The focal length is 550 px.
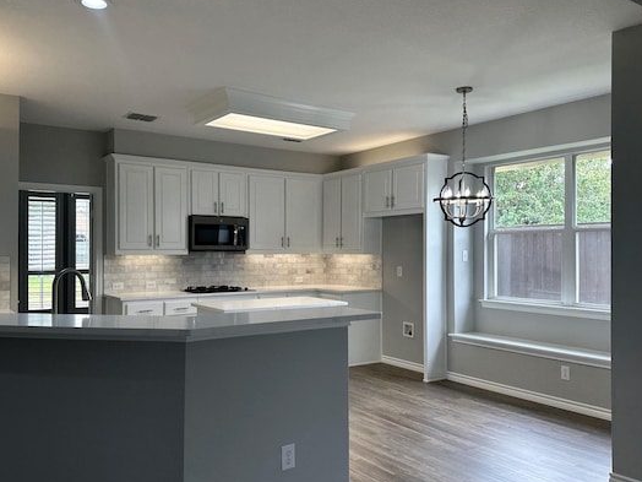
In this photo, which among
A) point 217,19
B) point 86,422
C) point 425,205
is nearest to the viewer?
point 86,422

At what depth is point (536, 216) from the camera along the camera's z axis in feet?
18.0

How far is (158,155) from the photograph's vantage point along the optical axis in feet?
19.4

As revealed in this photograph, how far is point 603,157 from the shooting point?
4972 mm

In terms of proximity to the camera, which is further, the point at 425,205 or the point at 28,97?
the point at 425,205

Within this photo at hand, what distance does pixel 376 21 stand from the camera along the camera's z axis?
3.06m

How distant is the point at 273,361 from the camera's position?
105 inches

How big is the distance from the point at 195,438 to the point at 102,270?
3.75 meters

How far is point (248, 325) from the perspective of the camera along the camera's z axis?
2.37 metres

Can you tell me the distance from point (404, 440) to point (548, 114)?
316 cm

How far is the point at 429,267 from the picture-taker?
229 inches

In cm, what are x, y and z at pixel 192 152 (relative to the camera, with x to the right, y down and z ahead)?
(-146, -100, 618)

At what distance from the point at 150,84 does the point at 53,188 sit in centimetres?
205

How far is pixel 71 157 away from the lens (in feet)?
18.3

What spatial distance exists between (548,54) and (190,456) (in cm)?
326

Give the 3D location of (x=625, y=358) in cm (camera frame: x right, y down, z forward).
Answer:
(173, 67, 322)

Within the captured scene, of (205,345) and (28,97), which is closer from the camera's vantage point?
(205,345)

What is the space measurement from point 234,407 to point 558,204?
13.1 feet

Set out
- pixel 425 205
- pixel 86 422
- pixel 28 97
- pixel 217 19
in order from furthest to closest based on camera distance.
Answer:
pixel 425 205, pixel 28 97, pixel 217 19, pixel 86 422

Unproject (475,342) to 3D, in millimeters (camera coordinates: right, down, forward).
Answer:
(1556, 1024, 5622)

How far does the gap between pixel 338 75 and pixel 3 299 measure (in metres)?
3.07

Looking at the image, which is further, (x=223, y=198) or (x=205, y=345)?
(x=223, y=198)

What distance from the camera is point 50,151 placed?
5463 millimetres
